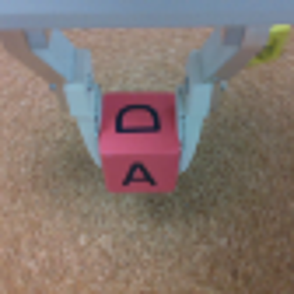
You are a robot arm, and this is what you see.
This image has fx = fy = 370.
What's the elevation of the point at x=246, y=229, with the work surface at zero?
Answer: 0.0 centimetres
